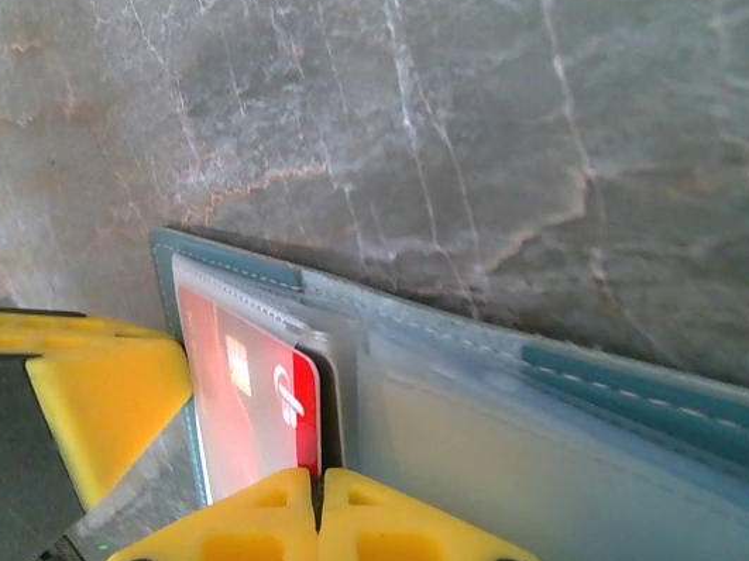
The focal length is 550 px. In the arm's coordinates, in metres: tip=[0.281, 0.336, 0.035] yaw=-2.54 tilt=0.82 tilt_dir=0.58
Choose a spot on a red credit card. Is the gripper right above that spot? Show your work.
Red credit card: pixel (254, 382)
Where the gripper would land: (353, 476)
Offset right in the picture: about -0.027 m
Offset up in the picture: about 0.007 m
Picture right, in the arm's axes = (cos(yaw), sin(yaw)) = (cos(-2.54), sin(-2.54)) = (-0.824, -0.566)
Picture up, in the arm's axes = (-sin(yaw), cos(yaw)) = (0.566, -0.824)
Move = offset right * picture right + offset up * picture up = -0.027 * (-0.824, -0.566) + 0.007 * (0.566, -0.824) = (0.026, 0.010) m
New position = tip + move = (0.281, 0.336) + (0.026, 0.010) = (0.307, 0.346) m
Length of the move = sqrt(0.026^2 + 0.010^2) = 0.028 m
Lined up (within 0.02 m)? 0.028 >= 0.02, so no
